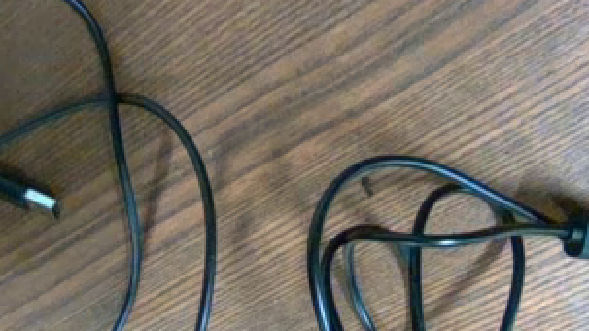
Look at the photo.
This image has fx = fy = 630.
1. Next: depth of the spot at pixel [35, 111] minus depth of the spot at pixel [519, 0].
roughly 3 cm
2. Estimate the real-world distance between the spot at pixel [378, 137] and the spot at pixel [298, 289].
roughly 6 cm
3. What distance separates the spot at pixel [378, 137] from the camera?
roughly 21 cm
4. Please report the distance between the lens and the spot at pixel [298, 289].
roughly 23 cm
